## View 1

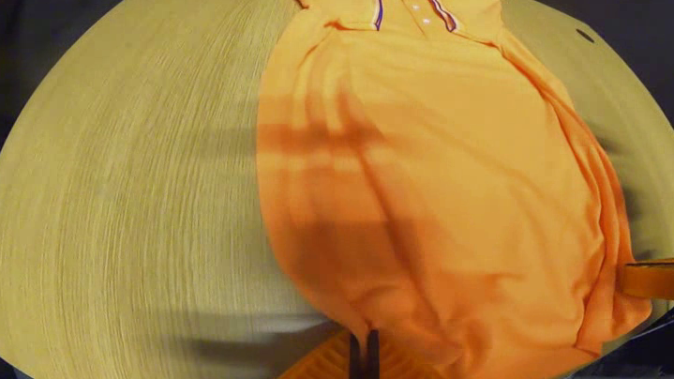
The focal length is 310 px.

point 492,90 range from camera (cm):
24.8
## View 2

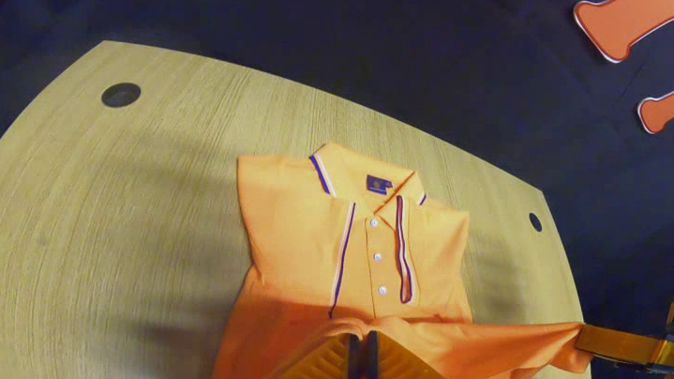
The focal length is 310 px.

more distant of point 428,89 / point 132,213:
point 428,89
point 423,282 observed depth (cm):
36.8
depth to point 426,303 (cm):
35.0
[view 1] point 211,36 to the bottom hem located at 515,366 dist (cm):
42.8
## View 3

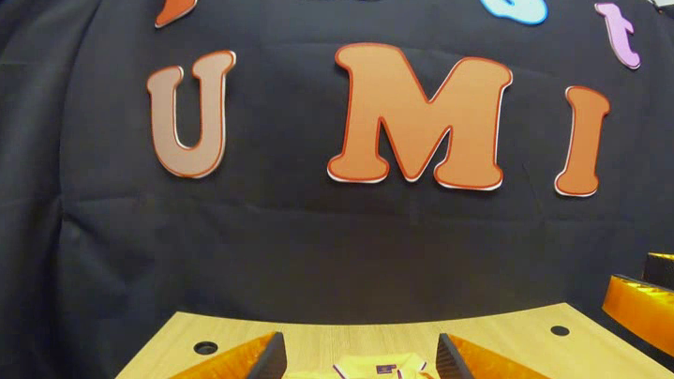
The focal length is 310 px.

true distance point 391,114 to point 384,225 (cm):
27.2
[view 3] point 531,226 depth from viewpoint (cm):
65.0
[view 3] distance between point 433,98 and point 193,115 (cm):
51.2
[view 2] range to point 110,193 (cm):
27.2
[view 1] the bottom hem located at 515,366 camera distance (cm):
13.6
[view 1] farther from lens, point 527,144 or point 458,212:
point 527,144
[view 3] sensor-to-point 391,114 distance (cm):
57.9
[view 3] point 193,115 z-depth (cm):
58.7
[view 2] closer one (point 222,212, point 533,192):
point 222,212
